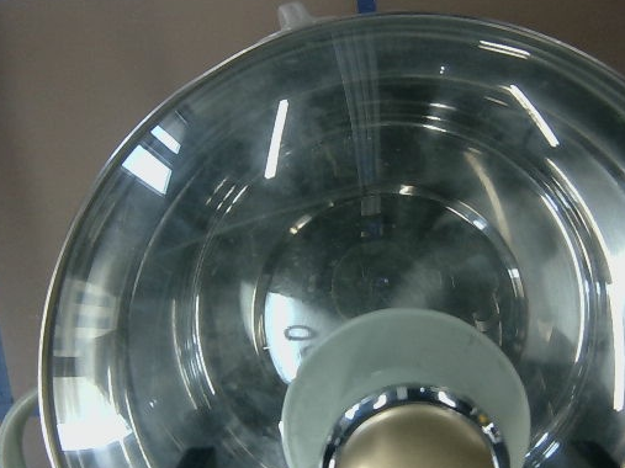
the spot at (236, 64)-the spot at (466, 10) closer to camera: The spot at (236, 64)
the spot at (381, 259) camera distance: 27.1 cm
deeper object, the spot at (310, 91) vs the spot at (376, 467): The spot at (310, 91)
